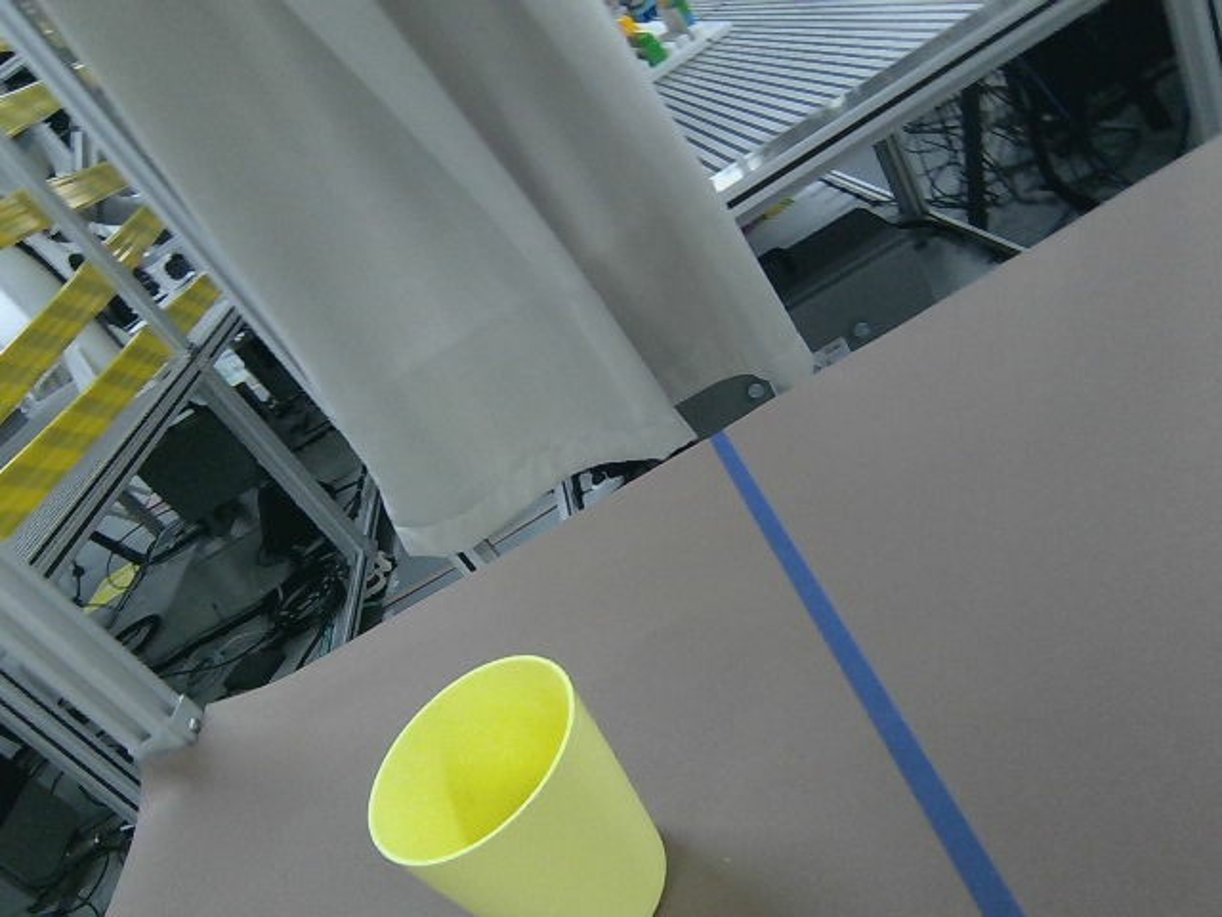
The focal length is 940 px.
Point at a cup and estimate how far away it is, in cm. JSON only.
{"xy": [516, 753], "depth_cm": 35.1}
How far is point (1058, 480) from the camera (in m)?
0.388
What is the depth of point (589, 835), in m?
0.303
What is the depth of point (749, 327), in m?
0.759
